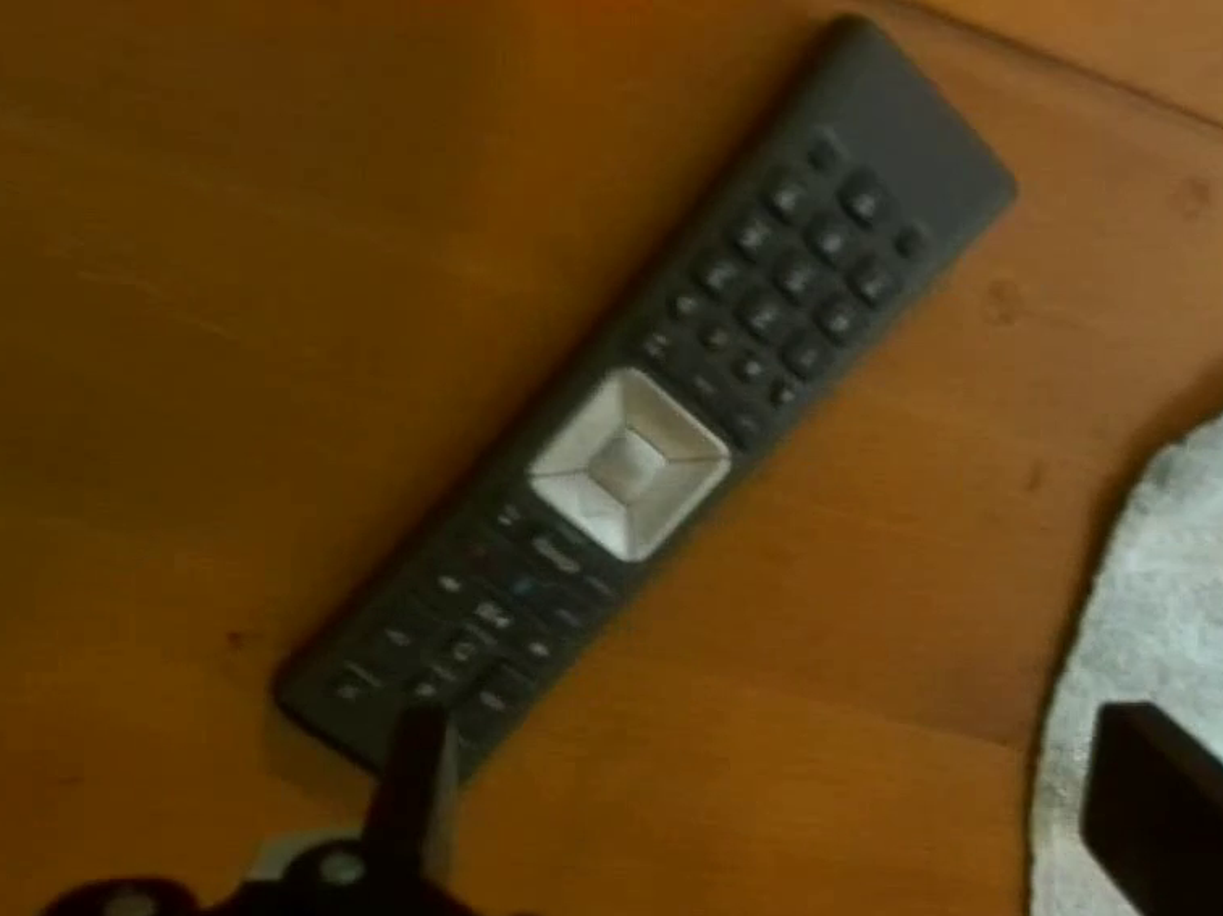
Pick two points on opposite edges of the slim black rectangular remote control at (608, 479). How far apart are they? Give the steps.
Actual size: about 18.7 cm
Endpoints: (364, 765), (938, 95)
Size in pixels = sqrt((938 - 364)^2 + (765 - 95)^2) = 882 px
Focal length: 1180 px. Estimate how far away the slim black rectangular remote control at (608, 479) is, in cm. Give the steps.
Distance = focal length * actual size / size in pixels = 1180 * 18.7 / 882 = 25.0 cm
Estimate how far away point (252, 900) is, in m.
0.118
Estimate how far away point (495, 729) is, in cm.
27.2
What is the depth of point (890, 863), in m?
0.328
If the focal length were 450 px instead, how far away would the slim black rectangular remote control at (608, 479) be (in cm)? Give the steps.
Distance = focal length * actual size / size in pixels = 450 * 18.7 / 882 = 9.5 cm
